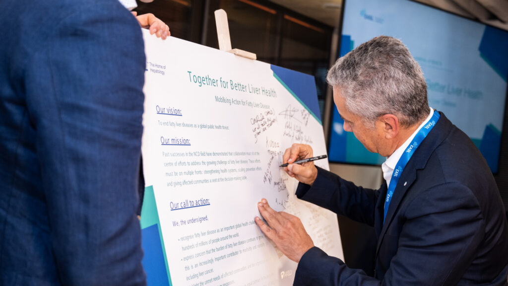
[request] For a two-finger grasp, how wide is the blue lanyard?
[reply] Approximately 0.02 meters.
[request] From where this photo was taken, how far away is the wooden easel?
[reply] Approximately 1.31 meters.
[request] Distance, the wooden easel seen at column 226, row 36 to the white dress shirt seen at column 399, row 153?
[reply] Approximately 0.47 meters.
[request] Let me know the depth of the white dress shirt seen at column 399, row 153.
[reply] Approximately 1.29 meters.
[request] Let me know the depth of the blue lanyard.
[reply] Approximately 1.25 meters.
